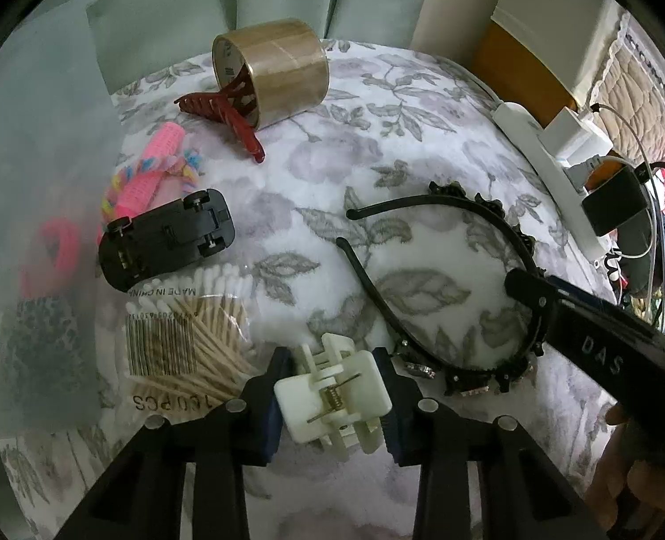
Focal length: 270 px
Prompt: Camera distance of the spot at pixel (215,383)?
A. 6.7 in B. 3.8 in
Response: B. 3.8 in

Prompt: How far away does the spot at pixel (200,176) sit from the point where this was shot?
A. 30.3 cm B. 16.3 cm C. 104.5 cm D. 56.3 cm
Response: B. 16.3 cm

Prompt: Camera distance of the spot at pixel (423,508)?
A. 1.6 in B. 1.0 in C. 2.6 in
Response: A. 1.6 in

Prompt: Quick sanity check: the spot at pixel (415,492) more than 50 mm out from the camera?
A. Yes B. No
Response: A. Yes

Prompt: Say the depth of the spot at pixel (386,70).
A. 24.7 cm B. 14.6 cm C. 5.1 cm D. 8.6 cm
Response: A. 24.7 cm

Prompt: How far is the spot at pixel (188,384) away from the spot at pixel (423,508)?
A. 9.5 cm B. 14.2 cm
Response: A. 9.5 cm

